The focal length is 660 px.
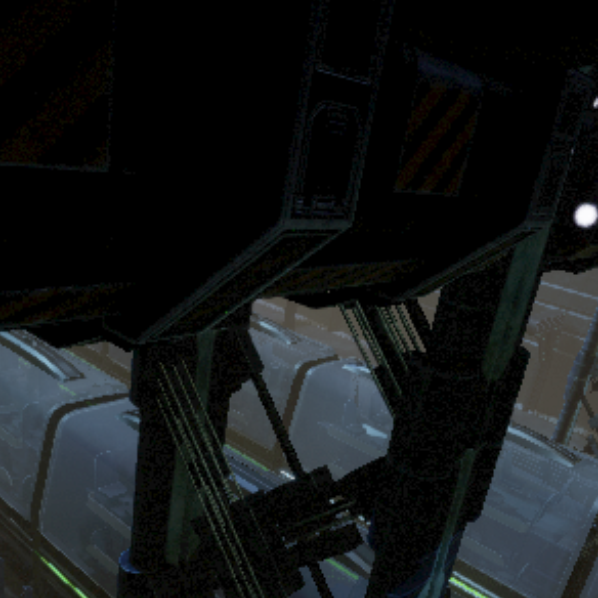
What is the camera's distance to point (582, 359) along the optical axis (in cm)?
1627

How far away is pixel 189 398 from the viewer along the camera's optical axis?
5.43 m

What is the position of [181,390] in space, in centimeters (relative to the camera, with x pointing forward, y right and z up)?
(542, -97, -80)

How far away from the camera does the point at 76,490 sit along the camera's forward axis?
13649mm

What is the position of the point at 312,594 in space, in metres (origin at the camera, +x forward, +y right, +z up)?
(10.95, 0.24, -5.29)

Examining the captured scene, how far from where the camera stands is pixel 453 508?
4350mm

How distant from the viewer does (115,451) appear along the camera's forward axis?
558 inches

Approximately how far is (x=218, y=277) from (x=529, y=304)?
10.1 feet

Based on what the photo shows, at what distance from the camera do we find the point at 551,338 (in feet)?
95.6

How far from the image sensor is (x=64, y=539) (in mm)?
13729

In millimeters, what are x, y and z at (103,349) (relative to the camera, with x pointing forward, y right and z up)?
(23089, -6807, -1948)

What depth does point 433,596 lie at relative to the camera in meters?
4.52

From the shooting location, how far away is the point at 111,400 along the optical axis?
14328 mm
